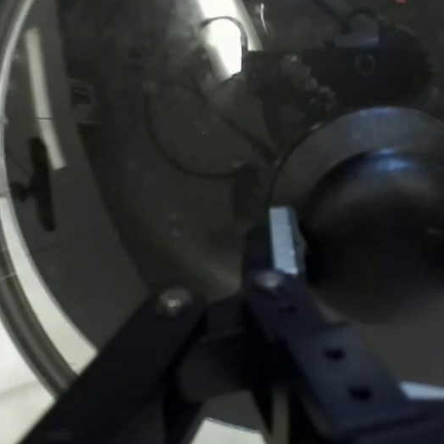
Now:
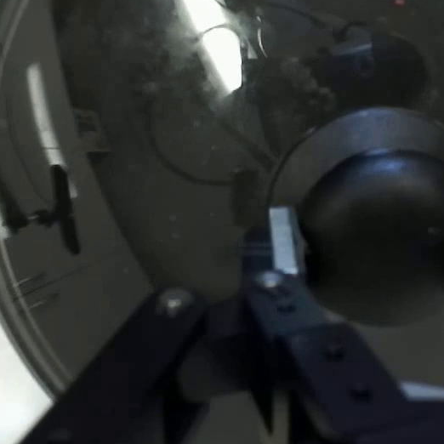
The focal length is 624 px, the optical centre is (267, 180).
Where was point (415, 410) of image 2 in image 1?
on the gripper
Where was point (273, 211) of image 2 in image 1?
moved
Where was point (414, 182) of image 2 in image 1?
moved
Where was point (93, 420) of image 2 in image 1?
on the gripper
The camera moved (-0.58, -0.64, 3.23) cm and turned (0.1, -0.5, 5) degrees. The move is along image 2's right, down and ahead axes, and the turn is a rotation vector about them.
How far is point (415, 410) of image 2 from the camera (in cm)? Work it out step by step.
In image 1: it moves with the camera, so can't triangulate
Depth by eye ≈ 8.6 cm
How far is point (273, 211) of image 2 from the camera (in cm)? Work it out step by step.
In image 1: it moved, so can't triangulate
Depth by eye ≈ 16.4 cm
